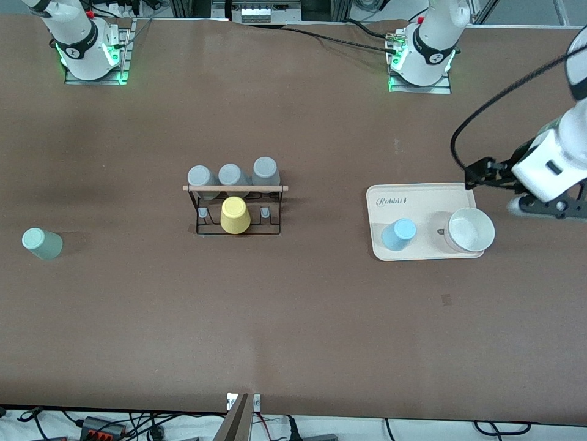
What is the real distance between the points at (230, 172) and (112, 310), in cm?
47.4
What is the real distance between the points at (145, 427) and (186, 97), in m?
0.928
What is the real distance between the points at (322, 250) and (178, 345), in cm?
45.2
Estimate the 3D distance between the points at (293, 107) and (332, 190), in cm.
29.7
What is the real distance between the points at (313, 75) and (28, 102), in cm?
90.2
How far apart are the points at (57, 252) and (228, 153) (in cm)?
55.2
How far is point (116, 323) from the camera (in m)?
1.028
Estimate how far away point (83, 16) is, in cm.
111.7
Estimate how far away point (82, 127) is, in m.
1.218
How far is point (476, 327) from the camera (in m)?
1.025
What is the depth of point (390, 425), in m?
0.949
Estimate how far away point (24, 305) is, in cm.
104.4
